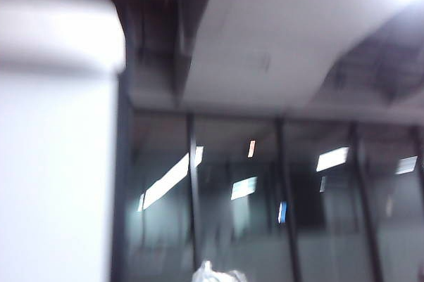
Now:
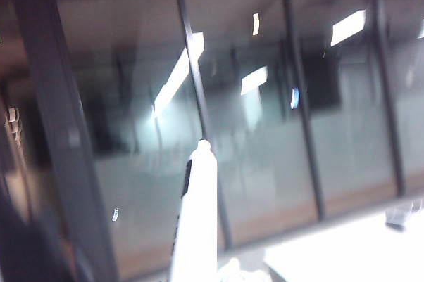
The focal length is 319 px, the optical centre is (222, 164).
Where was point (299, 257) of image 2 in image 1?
out of view
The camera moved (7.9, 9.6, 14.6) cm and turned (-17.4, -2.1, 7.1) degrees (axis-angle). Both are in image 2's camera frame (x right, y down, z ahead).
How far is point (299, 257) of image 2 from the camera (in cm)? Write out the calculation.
In image 1: out of view, so can't triangulate
Depth by eye ≈ 104.8 cm
